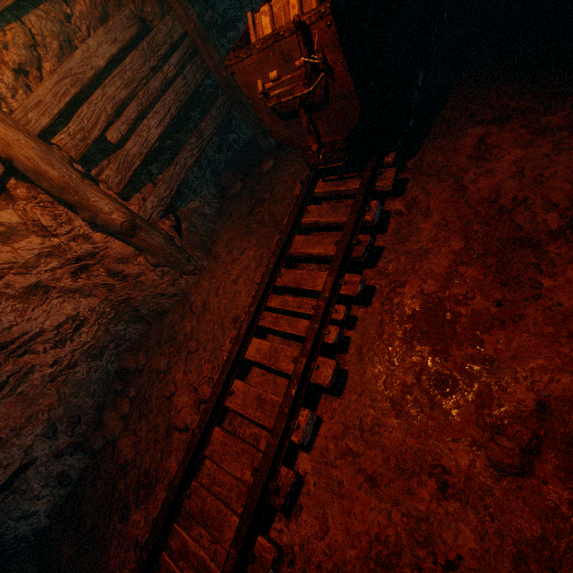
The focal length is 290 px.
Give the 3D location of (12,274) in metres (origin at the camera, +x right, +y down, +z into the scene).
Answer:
(-2.85, -0.13, 2.97)

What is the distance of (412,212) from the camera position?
2883mm

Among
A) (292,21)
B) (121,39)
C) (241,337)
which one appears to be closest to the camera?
(292,21)

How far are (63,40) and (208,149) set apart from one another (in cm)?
225

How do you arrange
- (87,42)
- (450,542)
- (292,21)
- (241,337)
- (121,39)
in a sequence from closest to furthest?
(450,542), (292,21), (241,337), (87,42), (121,39)

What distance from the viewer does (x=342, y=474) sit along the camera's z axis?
1.97 meters

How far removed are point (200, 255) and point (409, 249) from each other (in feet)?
8.93

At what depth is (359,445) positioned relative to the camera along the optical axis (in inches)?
79.8

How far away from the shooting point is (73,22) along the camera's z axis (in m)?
3.08

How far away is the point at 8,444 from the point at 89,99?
373cm

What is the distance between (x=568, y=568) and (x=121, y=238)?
13.7 feet

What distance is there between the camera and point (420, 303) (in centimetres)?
228

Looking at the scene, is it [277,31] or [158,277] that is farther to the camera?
[158,277]

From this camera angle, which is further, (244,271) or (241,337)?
(244,271)

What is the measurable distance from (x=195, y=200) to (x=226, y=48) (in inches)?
114

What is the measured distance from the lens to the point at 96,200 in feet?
9.48

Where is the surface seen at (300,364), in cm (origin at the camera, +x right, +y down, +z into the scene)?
(11, 61, 222)

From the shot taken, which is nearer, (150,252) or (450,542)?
(450,542)

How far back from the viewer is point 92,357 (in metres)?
3.71

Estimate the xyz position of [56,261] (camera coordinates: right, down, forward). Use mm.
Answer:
(-2547, -273, 3178)

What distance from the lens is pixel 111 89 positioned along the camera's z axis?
318cm

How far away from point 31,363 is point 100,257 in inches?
55.6

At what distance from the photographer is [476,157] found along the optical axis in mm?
2680
